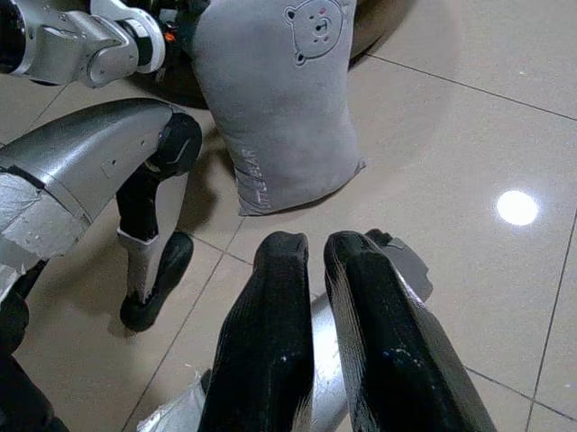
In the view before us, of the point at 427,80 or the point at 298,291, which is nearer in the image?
the point at 298,291

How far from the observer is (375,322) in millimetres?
63

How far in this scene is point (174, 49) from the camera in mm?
447

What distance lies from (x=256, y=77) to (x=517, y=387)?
0.636 meters

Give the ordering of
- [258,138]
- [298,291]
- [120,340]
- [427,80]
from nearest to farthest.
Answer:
[298,291] < [258,138] < [120,340] < [427,80]

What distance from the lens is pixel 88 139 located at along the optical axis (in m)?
0.360

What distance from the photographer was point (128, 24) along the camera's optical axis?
0.380 metres

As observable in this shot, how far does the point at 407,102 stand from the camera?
805mm

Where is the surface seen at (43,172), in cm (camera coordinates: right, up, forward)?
(-20.9, 3.5, 31.8)

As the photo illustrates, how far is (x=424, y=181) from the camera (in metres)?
0.730

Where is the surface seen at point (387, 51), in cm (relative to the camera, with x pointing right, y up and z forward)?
(24.0, 37.9, 86.1)

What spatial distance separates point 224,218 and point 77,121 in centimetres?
40.0

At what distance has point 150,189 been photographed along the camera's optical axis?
501 mm

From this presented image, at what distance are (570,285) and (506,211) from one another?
0.533 feet

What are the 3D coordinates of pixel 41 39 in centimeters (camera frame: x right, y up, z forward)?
(-19.2, 13.7, 29.1)

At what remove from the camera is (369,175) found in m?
0.740

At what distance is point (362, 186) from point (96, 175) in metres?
0.501

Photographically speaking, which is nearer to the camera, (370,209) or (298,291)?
(298,291)

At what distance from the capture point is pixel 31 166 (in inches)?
12.48

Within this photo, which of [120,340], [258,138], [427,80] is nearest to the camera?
[258,138]

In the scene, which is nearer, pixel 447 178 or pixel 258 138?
pixel 258 138

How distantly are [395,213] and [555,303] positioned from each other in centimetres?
31.3

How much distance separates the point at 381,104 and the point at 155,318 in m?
0.644
